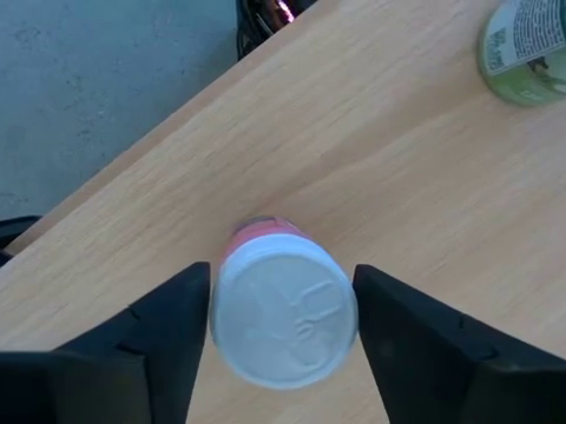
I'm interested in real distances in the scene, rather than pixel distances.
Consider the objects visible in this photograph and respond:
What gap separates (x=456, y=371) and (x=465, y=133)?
0.13 meters

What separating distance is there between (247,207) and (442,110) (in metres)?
0.09

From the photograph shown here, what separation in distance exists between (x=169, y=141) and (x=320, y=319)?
0.346ft

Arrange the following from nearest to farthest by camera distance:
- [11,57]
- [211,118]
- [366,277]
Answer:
[366,277]
[211,118]
[11,57]

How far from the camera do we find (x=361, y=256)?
6.96 inches

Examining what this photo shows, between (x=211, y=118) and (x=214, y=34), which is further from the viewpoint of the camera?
(x=214, y=34)

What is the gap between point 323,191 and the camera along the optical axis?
0.17 meters

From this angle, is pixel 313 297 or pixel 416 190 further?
pixel 416 190

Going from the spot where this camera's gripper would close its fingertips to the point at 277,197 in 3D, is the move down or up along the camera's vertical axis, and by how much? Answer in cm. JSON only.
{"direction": "up", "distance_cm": 2.7}

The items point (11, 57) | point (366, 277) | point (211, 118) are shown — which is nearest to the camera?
point (366, 277)

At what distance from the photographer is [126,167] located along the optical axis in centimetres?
16.5

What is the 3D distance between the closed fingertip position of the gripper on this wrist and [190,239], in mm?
71

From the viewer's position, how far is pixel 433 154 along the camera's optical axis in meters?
0.17

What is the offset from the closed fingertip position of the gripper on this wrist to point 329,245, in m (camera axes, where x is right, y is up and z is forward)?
(0.021, 0.005, 0.065)

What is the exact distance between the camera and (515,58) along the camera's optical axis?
0.15 m

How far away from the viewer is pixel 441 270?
18.2 cm

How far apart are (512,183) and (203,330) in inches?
6.08

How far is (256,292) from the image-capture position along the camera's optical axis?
0.316 ft

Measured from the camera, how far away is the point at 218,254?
16.9cm

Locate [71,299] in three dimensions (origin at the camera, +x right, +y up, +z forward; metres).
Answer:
(-0.096, -0.040, 0.165)

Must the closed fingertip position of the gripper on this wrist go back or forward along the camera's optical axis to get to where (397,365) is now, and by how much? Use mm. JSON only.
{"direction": "back", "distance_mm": 28}

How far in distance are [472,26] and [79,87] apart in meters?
1.04

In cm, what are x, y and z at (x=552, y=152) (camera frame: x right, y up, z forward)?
(11.8, 2.6, 17.8)

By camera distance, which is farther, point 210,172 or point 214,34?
point 214,34

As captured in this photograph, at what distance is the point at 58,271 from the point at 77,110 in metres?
0.97

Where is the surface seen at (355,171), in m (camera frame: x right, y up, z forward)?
(0.031, 0.018, 0.171)

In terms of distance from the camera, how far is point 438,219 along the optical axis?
17.8 cm
